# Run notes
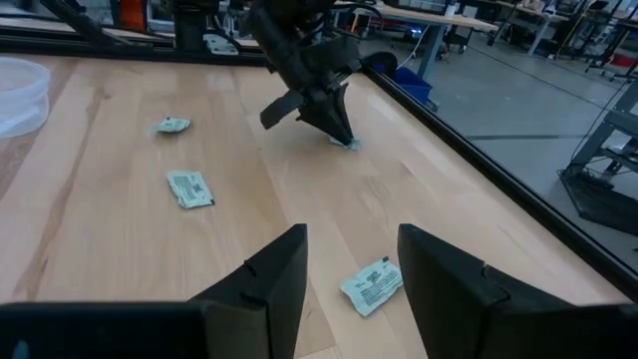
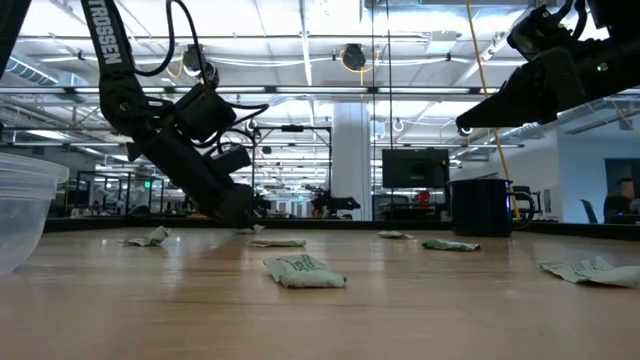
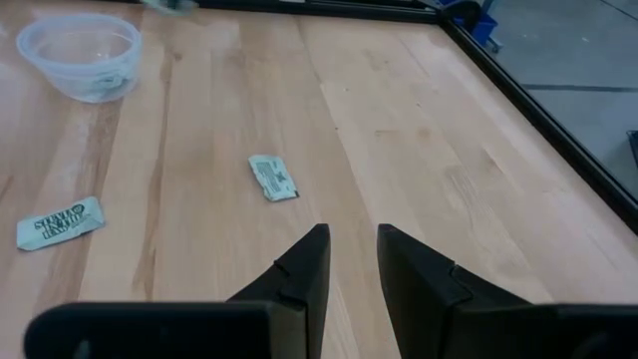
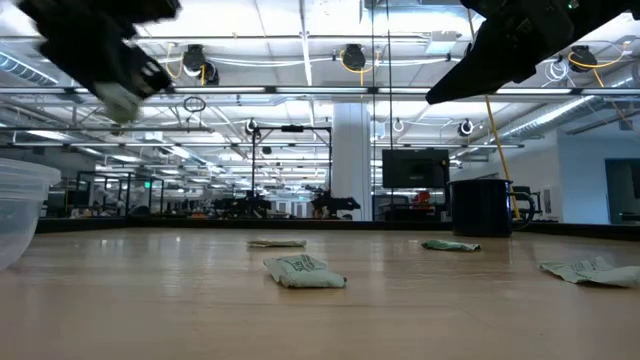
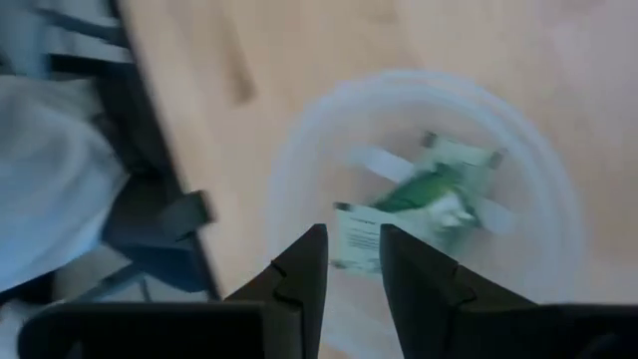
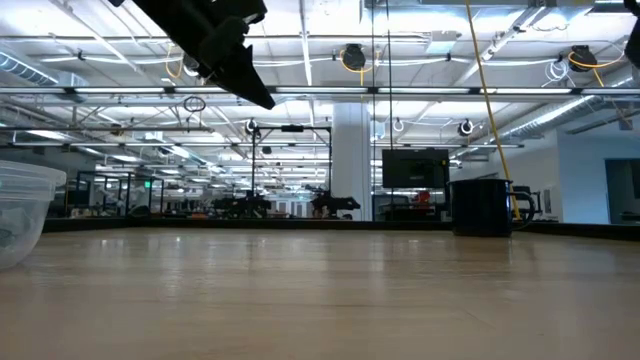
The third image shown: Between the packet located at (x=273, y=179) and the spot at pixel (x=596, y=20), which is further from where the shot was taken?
Of the spot at pixel (x=596, y=20) and the packet located at (x=273, y=179), the more remote from the camera is the spot at pixel (x=596, y=20).

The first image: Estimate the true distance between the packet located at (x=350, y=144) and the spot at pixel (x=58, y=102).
Going straight from the packet located at (x=350, y=144) to the spot at pixel (x=58, y=102) covers 38.3 cm.

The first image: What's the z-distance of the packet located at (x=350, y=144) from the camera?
The camera sees the packet located at (x=350, y=144) at a depth of 45.4 cm.

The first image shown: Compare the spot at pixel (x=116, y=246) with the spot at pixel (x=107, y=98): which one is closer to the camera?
Of the spot at pixel (x=116, y=246) and the spot at pixel (x=107, y=98), the camera is closer to the spot at pixel (x=116, y=246).

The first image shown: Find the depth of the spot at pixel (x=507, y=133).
The spot at pixel (x=507, y=133) appears at a camera distance of 279.4 cm.

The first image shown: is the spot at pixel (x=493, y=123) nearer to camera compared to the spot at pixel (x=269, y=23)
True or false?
False.

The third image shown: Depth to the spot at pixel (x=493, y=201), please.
The picture puts the spot at pixel (x=493, y=201) at a depth of 34.9 cm.

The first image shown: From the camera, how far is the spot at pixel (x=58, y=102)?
The camera sees the spot at pixel (x=58, y=102) at a depth of 40.9 cm.

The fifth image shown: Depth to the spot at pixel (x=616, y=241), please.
Looking through the camera, the spot at pixel (x=616, y=241) is about 12.1 cm away.

